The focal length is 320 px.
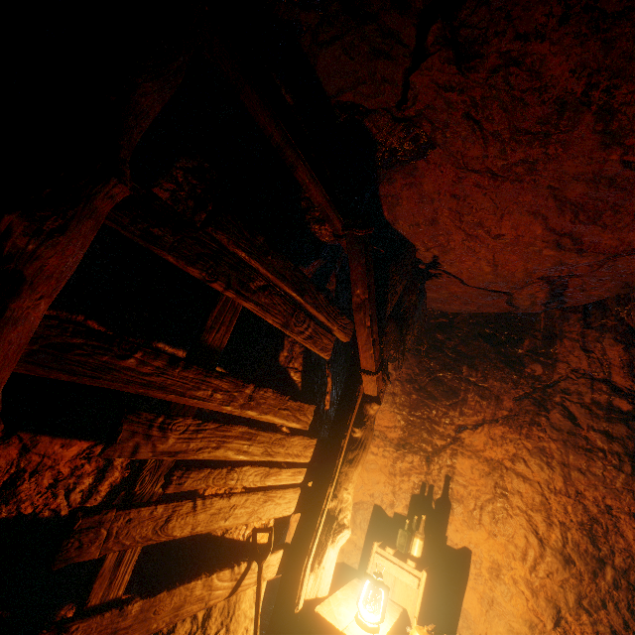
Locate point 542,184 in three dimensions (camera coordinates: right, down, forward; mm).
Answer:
(1785, -1060, 2521)

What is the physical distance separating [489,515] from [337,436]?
2451 mm

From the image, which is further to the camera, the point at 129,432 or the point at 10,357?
the point at 129,432

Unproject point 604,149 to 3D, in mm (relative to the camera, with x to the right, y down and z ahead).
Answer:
(1850, -1083, 2045)

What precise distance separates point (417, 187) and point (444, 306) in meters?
2.68

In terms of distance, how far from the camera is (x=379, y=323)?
364cm

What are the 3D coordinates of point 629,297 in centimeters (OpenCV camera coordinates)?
(348, -23, 354)

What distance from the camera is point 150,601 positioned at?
1.85m

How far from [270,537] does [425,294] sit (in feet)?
10.1

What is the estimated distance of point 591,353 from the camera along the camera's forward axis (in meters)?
3.82

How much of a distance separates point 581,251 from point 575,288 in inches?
34.6

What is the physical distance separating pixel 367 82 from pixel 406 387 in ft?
13.9

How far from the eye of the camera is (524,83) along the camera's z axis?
1.85 meters

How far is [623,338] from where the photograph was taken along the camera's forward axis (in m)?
3.57

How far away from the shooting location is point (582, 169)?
88.2 inches

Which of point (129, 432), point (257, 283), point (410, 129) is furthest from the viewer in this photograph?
point (410, 129)

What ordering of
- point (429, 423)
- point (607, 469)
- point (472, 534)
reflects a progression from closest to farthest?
point (607, 469), point (472, 534), point (429, 423)

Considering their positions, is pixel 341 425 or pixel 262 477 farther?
pixel 341 425

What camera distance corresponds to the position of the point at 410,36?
6.17ft

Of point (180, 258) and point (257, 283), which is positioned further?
point (257, 283)

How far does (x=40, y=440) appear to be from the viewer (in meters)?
1.88

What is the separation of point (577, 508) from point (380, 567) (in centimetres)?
236

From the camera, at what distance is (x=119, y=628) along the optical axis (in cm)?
172
